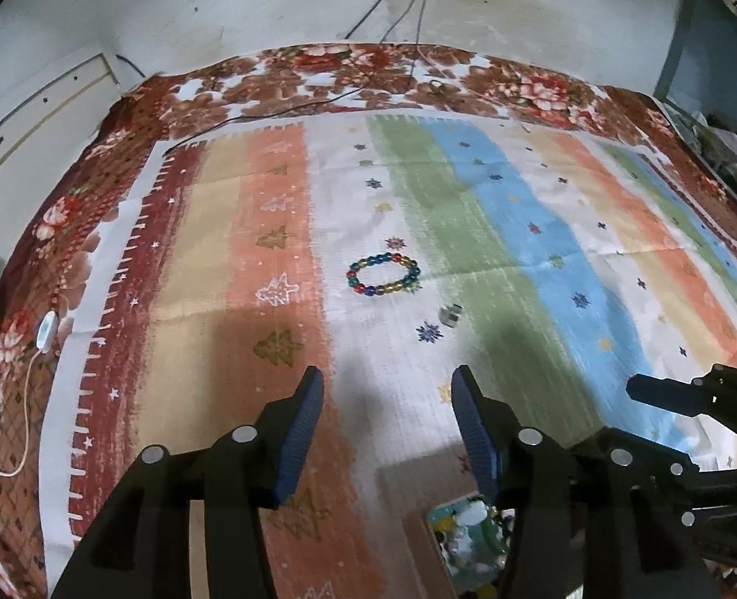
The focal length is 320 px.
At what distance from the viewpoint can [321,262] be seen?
1.074 feet

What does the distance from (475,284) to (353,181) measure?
8.65 inches

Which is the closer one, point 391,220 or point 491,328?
point 491,328

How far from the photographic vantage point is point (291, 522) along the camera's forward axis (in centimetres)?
17.5

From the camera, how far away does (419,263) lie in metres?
0.334

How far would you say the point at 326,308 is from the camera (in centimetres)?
29.4

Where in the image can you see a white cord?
(45, 327)

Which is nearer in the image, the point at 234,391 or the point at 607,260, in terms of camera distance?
the point at 234,391

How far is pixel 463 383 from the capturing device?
107mm

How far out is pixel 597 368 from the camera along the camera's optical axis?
0.845 ft

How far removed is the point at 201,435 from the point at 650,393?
31.1cm

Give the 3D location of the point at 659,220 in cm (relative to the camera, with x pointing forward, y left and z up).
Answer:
(43.9, -58.4, 16.0)

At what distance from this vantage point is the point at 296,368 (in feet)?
0.838

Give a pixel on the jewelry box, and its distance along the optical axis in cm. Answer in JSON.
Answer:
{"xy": [418, 542], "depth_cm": 17.3}

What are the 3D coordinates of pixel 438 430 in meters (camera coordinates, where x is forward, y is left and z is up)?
(0.228, -0.053, -0.100)

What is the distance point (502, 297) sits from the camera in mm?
311

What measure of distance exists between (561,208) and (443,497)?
1.395 ft

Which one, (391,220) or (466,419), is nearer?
(466,419)

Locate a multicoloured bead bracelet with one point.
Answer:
[384, 275]

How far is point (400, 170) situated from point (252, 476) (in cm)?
44.7
